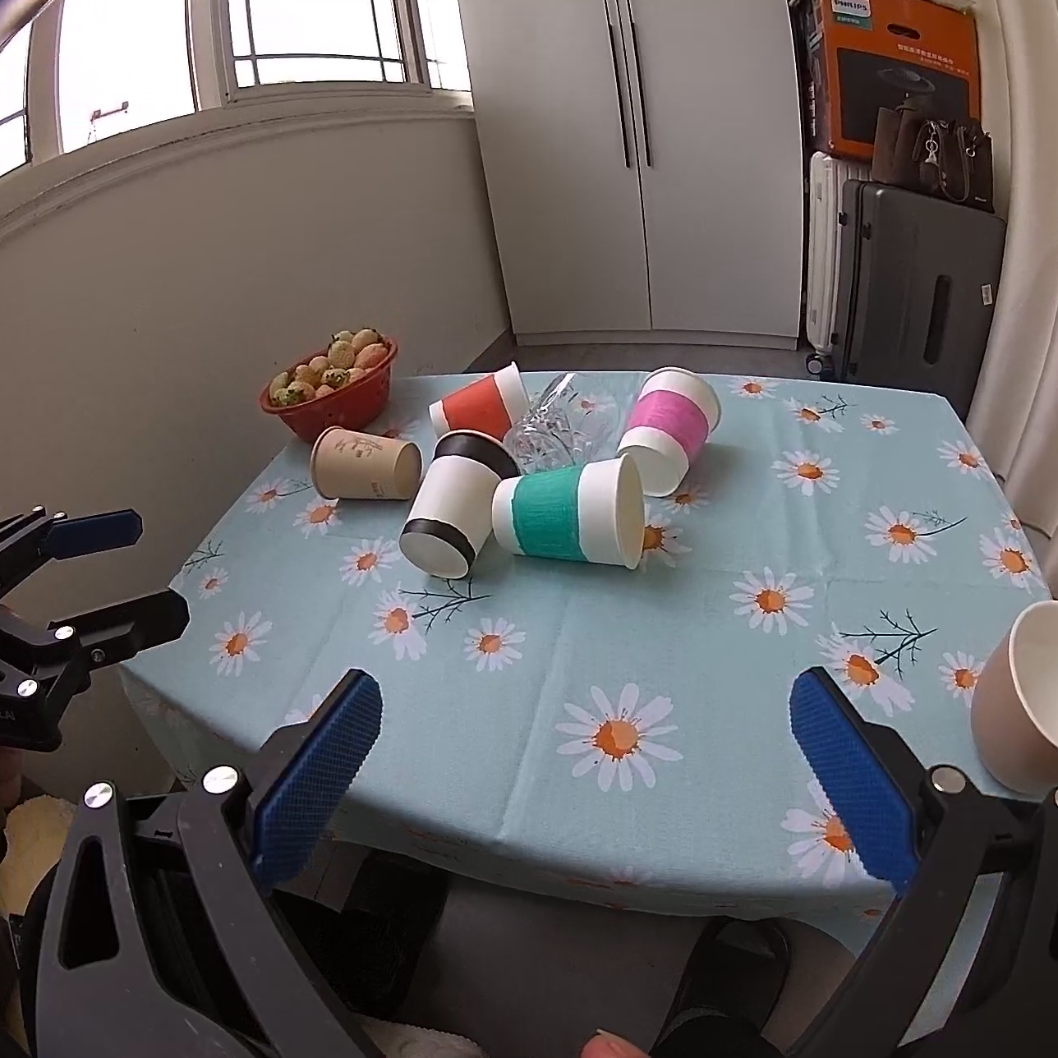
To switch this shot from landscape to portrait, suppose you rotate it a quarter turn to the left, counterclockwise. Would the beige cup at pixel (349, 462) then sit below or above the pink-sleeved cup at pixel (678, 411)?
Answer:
below
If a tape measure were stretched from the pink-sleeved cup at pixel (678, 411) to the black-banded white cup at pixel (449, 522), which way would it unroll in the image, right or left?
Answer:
left
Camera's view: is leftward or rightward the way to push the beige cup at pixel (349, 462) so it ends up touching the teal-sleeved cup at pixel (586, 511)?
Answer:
rightward
